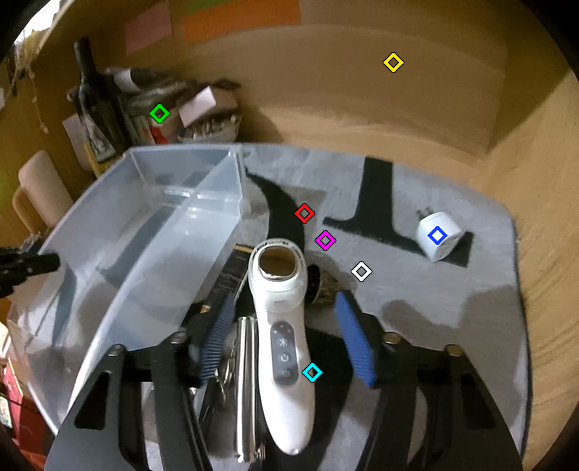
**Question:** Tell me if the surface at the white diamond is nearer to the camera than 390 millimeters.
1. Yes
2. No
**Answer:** 1.

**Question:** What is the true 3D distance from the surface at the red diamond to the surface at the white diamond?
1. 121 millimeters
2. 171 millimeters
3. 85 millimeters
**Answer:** 3.

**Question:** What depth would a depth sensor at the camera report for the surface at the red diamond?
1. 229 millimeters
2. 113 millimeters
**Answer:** 1.

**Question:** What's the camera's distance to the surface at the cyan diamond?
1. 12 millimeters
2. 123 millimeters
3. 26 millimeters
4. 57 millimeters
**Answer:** 2.

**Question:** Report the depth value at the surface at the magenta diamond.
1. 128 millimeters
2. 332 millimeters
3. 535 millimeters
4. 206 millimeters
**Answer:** 4.

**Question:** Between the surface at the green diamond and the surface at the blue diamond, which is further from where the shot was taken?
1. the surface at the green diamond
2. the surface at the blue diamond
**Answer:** 1.

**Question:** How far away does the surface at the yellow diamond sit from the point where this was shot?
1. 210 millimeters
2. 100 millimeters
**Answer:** 1.

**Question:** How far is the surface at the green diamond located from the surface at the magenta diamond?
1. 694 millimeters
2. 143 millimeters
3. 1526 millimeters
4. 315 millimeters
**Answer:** 4.

